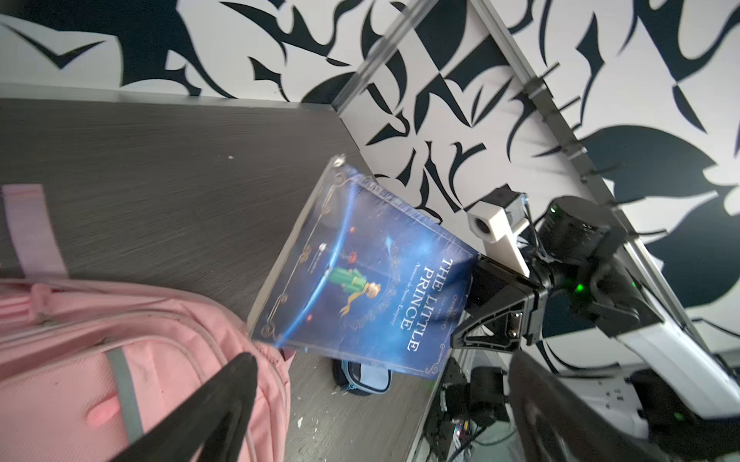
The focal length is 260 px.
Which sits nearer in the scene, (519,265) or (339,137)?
(519,265)

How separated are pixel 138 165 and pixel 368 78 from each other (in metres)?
0.614

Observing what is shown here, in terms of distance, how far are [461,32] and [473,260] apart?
23.15 inches

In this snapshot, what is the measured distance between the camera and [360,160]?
776 mm

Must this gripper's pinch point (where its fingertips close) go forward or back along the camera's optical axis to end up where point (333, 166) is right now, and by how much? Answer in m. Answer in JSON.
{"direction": "forward", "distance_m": 0.104}

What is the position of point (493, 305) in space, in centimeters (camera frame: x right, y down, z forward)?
(11.0, 7.5, 24.8)

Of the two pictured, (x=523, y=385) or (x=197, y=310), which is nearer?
(x=523, y=385)

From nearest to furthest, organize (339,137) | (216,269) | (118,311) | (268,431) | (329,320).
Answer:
(329,320) → (118,311) → (268,431) → (216,269) → (339,137)

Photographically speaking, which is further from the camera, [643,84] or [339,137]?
[339,137]

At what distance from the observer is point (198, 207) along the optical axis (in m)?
0.391

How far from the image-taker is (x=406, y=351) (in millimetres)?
266

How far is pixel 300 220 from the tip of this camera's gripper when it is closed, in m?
0.135

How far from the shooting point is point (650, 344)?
306 mm

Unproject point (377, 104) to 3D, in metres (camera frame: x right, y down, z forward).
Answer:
(-0.004, -0.333, 0.791)

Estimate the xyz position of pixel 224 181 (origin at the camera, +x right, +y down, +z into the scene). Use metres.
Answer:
(-0.263, -0.062, 0.439)

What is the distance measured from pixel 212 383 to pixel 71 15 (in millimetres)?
484

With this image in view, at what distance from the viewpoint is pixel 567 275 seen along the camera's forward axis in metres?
0.315

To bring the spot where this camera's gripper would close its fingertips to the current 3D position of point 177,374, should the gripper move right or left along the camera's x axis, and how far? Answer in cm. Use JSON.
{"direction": "left", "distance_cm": 18.2}

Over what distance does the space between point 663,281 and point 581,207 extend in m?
0.499

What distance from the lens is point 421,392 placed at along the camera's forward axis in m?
0.545

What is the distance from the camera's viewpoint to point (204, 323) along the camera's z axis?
28.6cm

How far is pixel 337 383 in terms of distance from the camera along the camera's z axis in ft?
1.390

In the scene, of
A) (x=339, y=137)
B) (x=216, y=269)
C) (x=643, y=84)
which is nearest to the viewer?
(x=216, y=269)

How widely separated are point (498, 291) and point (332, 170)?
0.682 ft

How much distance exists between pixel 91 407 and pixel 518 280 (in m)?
0.379

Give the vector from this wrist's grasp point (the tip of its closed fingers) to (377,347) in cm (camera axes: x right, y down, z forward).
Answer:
(-0.1, 6.2, 15.4)

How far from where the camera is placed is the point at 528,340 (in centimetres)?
26.8
